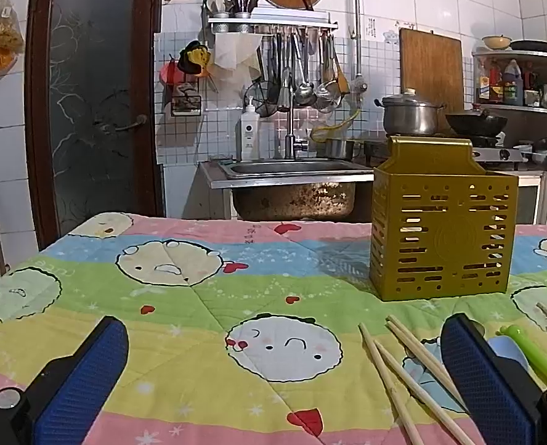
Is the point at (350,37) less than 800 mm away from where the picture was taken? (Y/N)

N

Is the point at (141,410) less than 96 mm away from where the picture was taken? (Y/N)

N

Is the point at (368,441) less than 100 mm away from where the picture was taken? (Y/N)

N

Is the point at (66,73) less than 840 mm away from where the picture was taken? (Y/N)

N

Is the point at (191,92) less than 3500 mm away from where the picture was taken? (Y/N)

Y

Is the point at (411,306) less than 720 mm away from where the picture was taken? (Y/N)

Y

